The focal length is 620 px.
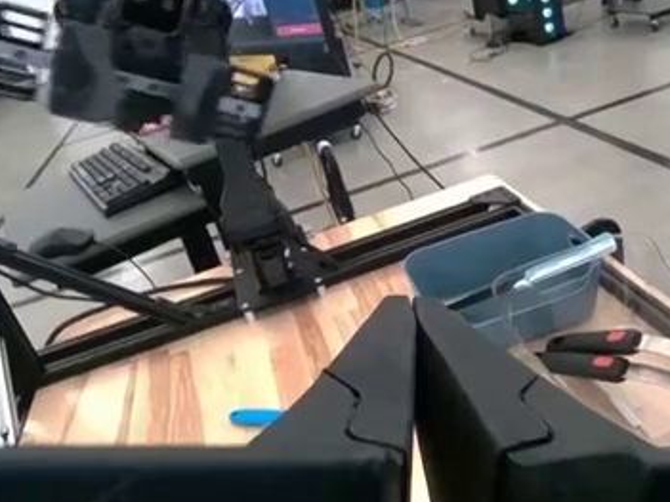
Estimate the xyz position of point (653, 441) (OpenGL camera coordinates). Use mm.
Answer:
(274, -164, -533)

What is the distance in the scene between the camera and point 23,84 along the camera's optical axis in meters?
0.39

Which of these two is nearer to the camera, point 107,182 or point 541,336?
point 541,336

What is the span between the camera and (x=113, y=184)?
1288 mm

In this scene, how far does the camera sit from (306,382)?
730mm

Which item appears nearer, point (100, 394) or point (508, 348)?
point (508, 348)

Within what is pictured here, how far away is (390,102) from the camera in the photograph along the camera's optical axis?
4.65 m

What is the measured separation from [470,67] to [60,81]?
16.201 feet

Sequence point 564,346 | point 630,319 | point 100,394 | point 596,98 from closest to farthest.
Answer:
point 564,346, point 630,319, point 100,394, point 596,98

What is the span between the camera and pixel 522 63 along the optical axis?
180.87 inches

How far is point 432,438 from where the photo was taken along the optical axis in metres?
0.09

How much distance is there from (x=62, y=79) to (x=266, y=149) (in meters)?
0.85

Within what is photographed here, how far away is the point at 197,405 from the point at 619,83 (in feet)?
12.35

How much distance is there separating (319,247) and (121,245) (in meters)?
0.38

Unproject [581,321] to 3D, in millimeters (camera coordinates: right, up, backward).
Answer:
(270, -77, -675)

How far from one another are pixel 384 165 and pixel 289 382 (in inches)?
115.50

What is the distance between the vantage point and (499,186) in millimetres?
994

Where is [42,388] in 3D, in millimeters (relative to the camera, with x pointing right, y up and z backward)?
(-399, -187, -870)

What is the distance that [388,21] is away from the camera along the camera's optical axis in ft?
20.45

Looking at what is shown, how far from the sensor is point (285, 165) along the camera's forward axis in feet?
12.34

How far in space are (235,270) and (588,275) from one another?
1.664 feet

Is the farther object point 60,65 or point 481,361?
point 60,65

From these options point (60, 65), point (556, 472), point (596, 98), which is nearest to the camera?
point (556, 472)
